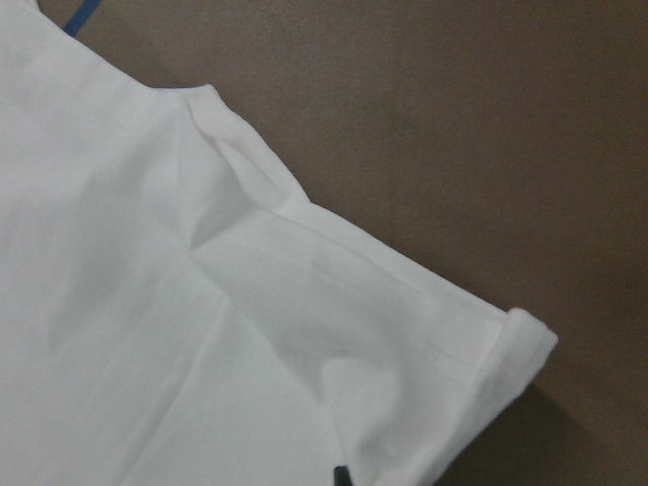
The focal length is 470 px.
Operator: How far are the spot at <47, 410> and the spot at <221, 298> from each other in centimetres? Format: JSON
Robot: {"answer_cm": 12.0}
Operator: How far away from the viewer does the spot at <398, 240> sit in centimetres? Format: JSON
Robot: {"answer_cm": 23.0}
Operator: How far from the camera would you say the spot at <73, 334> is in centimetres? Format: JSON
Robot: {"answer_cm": 25.6}
